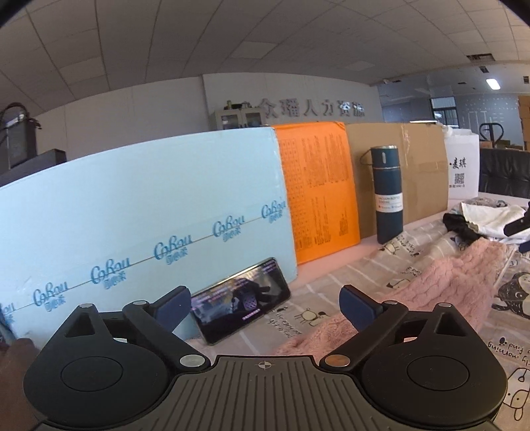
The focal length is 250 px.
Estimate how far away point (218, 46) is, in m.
2.659
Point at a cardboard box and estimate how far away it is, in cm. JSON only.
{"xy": [420, 144], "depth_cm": 58.3}
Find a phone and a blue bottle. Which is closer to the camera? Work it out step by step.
Phone: at (225, 307), depth ≈ 33.4 cm
Blue bottle: at (385, 157), depth ≈ 46.4 cm
Depths: 33.4 < 46.4
Closer to the camera: phone
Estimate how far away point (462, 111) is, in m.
4.322
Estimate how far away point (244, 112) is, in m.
3.628
